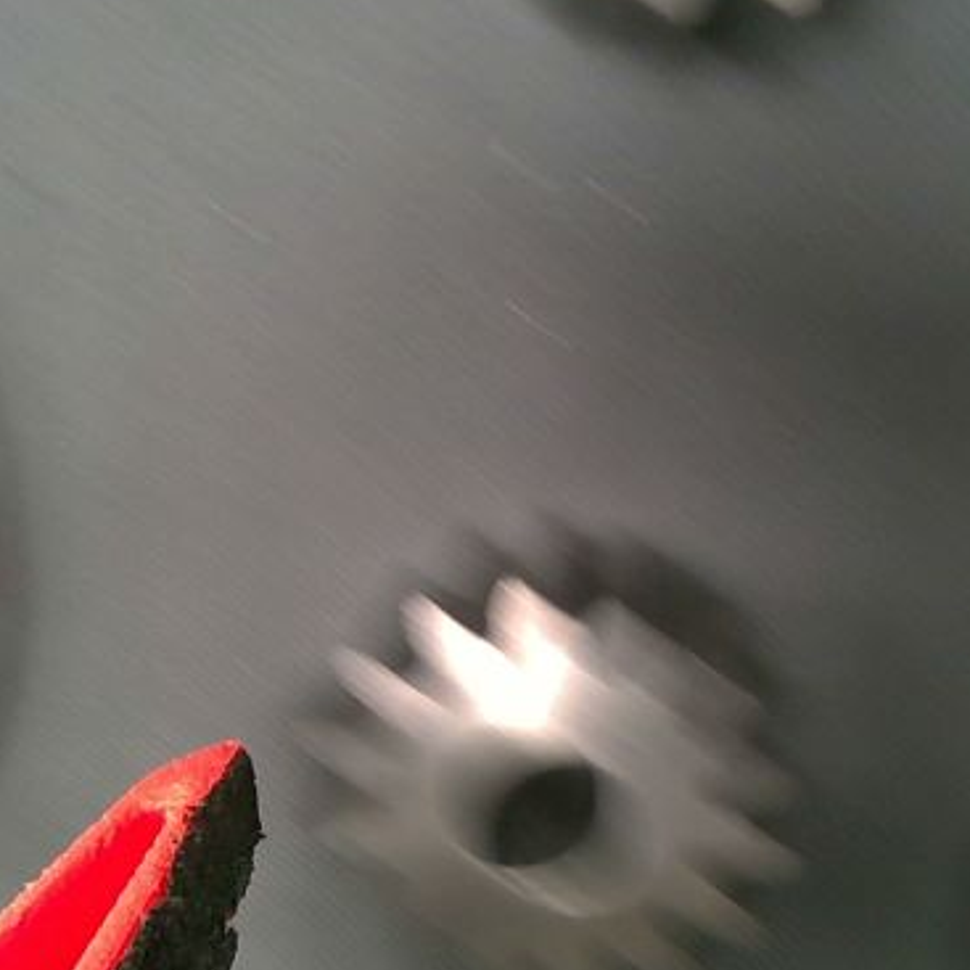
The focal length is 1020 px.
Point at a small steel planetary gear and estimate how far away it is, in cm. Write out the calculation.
Position in the image: (580, 730)
Edges: (416, 664), (742, 942)
Size in pixels = √((742 − 416)² + (942 − 664)²) = 428 px
Real size ≈ 5.2 cm
Depth = focal length × real size ÷ size in pixels = 1020 × 5.2 ÷ 428 = 12.4 cm
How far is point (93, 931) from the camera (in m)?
0.070
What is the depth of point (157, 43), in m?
0.098
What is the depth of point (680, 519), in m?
0.109
